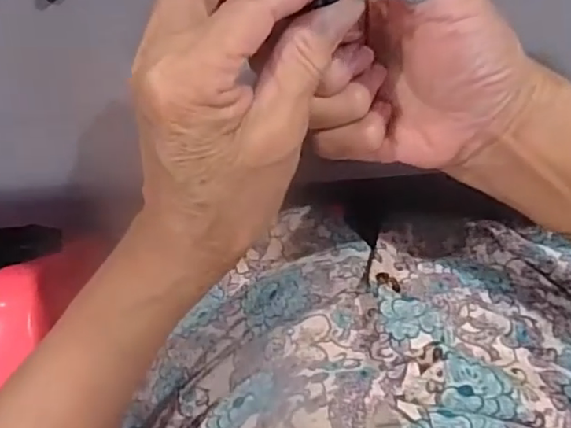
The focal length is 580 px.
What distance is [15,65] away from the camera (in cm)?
31.2

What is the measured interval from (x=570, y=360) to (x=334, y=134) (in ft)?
0.53

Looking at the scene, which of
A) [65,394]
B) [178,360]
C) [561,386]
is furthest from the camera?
[178,360]

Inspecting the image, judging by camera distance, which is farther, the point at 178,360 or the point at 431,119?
the point at 178,360

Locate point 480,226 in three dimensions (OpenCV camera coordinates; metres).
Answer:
(0.109, 0.006, 0.362)

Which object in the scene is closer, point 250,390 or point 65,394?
point 65,394

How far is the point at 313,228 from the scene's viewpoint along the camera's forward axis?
0.35 meters

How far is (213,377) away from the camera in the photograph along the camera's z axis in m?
0.30

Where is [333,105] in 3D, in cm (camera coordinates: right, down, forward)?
(1.8, -4.5, 24.2)

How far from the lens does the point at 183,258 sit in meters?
0.22

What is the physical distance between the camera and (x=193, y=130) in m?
0.20

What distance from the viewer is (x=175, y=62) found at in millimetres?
187

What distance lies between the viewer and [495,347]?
0.28 meters

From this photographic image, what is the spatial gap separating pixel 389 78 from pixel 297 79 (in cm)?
6.3

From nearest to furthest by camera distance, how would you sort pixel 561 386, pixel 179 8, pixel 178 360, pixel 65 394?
pixel 179 8, pixel 65 394, pixel 561 386, pixel 178 360

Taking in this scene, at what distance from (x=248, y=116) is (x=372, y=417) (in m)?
0.12

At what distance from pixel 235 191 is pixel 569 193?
0.478 feet

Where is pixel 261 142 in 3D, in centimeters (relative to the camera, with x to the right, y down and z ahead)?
(-1.0, -2.6, 20.5)

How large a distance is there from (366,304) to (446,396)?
0.252ft

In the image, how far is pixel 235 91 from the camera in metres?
0.20

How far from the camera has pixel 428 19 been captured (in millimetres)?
218

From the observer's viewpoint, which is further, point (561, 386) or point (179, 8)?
point (561, 386)

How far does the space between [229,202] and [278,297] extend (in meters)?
0.12
